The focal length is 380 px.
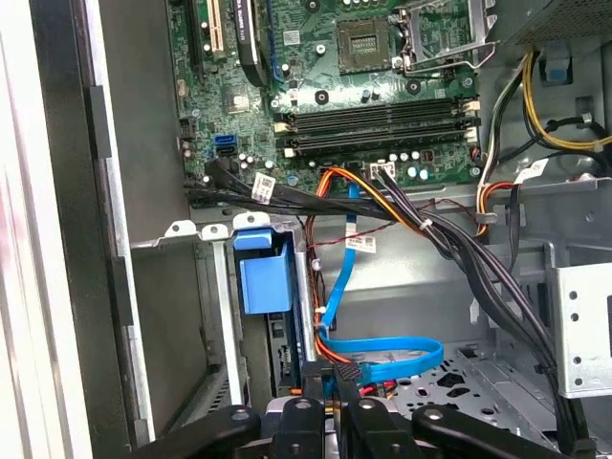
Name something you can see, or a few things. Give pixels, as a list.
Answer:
- blue data cable [392,367]

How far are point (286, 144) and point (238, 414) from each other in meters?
0.228

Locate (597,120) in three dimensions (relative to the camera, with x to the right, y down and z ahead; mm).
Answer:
(245, -95, 313)

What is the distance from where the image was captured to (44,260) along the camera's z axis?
0.350 m

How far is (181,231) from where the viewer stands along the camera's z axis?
0.179 meters

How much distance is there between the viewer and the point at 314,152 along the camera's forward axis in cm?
30.4

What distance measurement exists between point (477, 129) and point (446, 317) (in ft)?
0.534

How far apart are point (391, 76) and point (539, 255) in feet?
0.635

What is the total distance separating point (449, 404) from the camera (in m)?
0.256

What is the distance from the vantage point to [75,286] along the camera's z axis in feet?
0.545

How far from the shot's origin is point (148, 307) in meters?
0.227

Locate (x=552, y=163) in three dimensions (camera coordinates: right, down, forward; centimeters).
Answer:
(21.0, -6.0, 31.7)

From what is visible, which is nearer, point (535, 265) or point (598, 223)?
point (598, 223)

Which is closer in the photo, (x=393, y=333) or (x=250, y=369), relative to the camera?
(x=250, y=369)

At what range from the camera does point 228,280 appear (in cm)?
18.5

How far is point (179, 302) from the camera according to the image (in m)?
0.282

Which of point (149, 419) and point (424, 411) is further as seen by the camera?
point (149, 419)

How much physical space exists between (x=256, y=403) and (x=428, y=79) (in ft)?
0.894
